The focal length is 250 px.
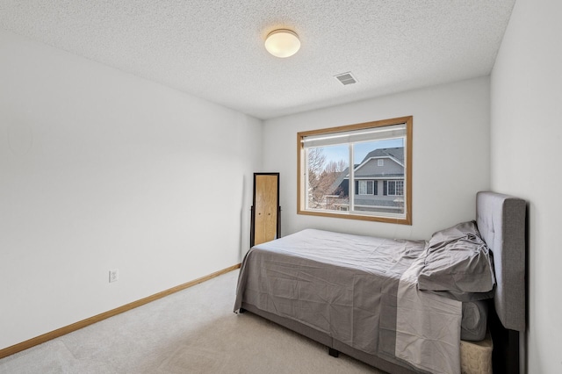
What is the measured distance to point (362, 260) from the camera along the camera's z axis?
2141 millimetres

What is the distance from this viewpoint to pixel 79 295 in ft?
7.42

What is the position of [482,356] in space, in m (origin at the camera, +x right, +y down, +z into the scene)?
(1.16, 0.98, 1.41)

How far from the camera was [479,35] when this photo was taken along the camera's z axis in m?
1.90

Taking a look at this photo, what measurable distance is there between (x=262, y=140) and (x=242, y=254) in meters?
2.01

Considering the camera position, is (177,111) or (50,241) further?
(177,111)

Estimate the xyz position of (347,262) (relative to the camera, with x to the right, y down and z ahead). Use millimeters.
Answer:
(554, 635, 2049)

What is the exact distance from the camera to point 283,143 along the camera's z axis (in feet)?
13.6

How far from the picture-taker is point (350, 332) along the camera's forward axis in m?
1.82

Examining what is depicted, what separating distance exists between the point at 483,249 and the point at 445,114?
68.6 inches

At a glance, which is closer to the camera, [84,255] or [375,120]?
[84,255]

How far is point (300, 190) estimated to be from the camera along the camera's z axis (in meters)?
3.95

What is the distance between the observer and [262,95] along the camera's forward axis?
3.19 meters

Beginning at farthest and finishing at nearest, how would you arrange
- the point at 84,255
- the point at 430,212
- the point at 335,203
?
1. the point at 335,203
2. the point at 430,212
3. the point at 84,255

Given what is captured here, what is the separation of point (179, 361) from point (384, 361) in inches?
58.5

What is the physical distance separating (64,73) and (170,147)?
113 cm

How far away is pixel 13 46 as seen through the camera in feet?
6.34

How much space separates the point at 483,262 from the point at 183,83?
3.23m

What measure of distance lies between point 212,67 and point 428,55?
2041 millimetres

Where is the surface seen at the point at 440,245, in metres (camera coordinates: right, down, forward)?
(1.34, 0.49, 2.06)

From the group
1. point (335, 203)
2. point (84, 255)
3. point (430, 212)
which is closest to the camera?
point (84, 255)

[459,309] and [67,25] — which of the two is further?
[67,25]

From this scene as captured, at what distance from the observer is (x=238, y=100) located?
3410mm
